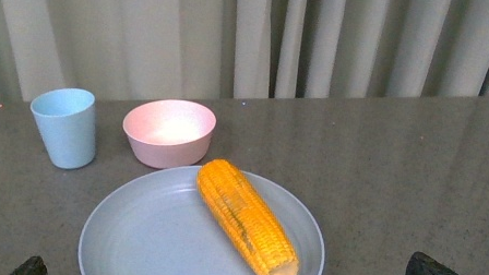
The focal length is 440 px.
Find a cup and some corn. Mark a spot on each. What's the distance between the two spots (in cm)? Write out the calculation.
Cup: at (63, 128), depth ≈ 50.9 cm
Corn: at (248, 218), depth ≈ 39.7 cm
Gap across the image ≈ 22.1 cm
Depth gap = 50.9 - 39.7 = 11.2 cm
Total distance = √(gap across the image² + depth gap²) = √(22.1² + 11.2²) = 24.8 cm
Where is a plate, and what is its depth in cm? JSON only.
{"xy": [155, 273], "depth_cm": 40.2}
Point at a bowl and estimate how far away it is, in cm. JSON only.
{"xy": [168, 132], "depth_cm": 60.8}
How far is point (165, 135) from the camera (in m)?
0.607
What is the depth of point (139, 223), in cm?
45.5
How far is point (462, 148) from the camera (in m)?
0.588
